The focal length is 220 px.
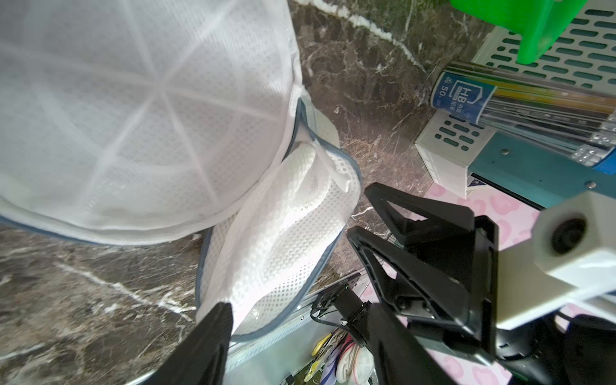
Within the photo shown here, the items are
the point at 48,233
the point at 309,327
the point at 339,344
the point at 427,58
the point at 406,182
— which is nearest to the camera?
the point at 48,233

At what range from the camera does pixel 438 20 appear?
0.241 meters

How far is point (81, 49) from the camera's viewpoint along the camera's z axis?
95 millimetres

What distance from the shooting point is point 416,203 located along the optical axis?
0.552ft

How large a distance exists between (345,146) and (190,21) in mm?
185

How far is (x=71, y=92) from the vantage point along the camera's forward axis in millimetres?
100

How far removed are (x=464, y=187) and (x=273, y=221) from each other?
0.497 metres

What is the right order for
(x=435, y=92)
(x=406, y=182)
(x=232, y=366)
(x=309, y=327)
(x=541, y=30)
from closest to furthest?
(x=541, y=30) → (x=435, y=92) → (x=232, y=366) → (x=406, y=182) → (x=309, y=327)

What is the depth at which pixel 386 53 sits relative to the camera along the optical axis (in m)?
0.217

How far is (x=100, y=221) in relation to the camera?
136mm

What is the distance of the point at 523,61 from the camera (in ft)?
0.648

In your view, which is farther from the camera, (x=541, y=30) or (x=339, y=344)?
(x=339, y=344)

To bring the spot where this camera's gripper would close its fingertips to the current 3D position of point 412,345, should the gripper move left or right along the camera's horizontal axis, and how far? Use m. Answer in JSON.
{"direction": "right", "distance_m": 0.037}

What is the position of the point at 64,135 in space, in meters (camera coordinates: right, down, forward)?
(-0.117, -0.026, 0.107)

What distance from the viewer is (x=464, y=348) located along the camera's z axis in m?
0.131

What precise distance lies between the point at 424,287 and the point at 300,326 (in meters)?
0.495

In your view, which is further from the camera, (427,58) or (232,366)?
(232,366)

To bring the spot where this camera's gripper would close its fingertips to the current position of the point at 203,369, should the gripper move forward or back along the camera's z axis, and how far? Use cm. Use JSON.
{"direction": "back", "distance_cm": 2.8}

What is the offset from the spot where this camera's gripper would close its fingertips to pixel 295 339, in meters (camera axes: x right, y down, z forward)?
(-0.014, 0.323, 0.487)

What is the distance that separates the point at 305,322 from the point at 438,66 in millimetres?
567

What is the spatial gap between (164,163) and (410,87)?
11.40 inches

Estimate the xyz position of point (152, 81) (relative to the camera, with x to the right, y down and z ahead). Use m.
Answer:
(-0.080, -0.056, 0.116)

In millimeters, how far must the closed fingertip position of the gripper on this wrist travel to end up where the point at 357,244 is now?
83

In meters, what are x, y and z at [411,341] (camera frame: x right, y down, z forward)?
(0.037, 0.047, 0.072)

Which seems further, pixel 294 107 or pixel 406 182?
pixel 406 182

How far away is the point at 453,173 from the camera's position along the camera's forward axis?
1.345 ft

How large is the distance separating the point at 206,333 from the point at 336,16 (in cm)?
20.0
